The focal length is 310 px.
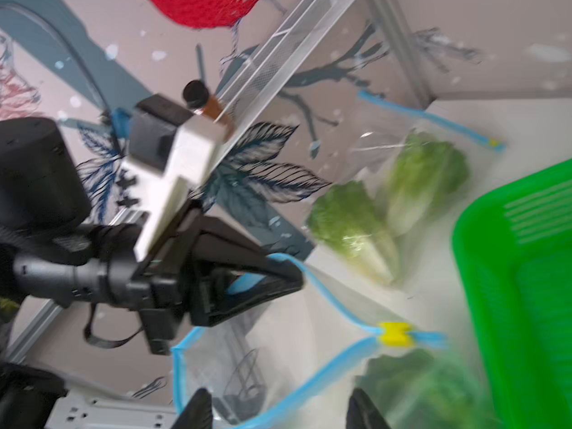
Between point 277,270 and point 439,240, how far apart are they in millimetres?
418

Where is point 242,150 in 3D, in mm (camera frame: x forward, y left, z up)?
(678, 98, 131)

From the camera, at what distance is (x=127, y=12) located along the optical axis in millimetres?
529

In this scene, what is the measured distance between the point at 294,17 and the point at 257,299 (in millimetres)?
546

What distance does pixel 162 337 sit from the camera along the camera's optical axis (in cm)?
19.6

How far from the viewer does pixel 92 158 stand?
55.8 cm

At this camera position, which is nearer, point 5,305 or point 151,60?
point 5,305

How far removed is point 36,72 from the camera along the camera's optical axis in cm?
49.5

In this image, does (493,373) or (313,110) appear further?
(313,110)

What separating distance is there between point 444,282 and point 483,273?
103mm

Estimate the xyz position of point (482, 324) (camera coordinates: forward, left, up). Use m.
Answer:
(0.329, -0.209, -0.110)

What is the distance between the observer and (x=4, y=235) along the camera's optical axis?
190 millimetres

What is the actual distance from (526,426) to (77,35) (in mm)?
759

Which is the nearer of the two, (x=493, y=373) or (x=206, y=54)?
(x=493, y=373)

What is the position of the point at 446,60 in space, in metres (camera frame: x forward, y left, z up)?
(0.715, -0.360, 0.321)

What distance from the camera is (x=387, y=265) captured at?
51.2cm

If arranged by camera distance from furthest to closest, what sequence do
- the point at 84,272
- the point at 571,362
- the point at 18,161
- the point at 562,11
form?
the point at 562,11, the point at 571,362, the point at 84,272, the point at 18,161

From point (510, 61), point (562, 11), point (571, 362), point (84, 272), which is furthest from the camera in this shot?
point (510, 61)

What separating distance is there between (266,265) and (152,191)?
0.287ft

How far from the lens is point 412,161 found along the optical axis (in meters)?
0.516

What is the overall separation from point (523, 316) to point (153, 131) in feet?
1.506

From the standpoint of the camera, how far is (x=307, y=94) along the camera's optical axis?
70.5 cm

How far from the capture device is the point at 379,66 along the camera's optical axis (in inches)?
29.86
